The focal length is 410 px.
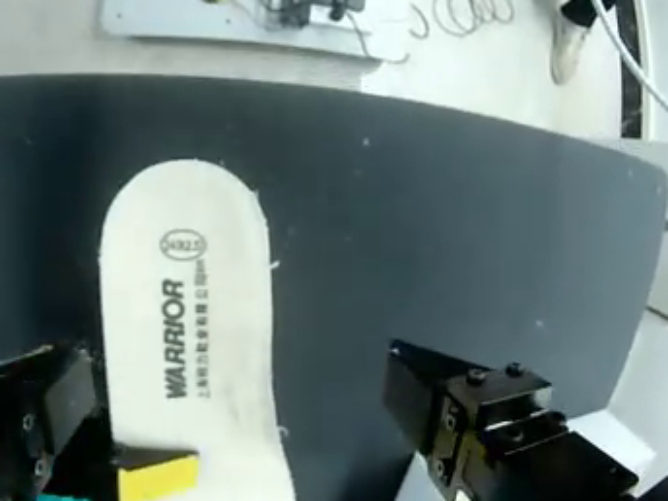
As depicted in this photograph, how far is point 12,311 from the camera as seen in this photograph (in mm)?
304

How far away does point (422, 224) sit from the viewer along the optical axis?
380 mm

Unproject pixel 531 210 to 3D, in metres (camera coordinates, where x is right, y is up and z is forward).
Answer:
(0.218, 0.037, 0.412)

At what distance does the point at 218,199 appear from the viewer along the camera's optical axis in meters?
0.144

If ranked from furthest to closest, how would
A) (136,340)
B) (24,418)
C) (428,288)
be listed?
(428,288), (136,340), (24,418)

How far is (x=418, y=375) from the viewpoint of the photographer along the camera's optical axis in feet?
0.311

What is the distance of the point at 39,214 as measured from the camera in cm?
29.0

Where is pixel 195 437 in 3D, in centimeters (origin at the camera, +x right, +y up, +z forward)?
(-5.5, -8.2, 15.6)

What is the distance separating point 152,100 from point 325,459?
0.413m

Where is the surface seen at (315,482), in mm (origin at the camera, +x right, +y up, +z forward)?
(-7, -278, 438)

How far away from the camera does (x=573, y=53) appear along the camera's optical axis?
45.69 inches

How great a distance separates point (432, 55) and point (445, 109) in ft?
2.761

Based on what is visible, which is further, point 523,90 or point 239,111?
point 523,90

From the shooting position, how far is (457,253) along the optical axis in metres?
0.398

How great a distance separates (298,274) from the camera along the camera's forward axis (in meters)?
0.361

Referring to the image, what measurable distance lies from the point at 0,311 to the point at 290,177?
0.312 meters

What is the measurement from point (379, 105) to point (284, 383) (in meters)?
0.273

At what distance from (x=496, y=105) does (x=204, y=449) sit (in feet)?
4.123

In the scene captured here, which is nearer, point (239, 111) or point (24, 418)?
point (24, 418)

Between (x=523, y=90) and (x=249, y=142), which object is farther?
(x=523, y=90)

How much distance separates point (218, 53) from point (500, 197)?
81.2 centimetres

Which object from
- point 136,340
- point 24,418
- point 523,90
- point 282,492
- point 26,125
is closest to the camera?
point 24,418

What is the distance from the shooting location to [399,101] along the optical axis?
0.349 meters
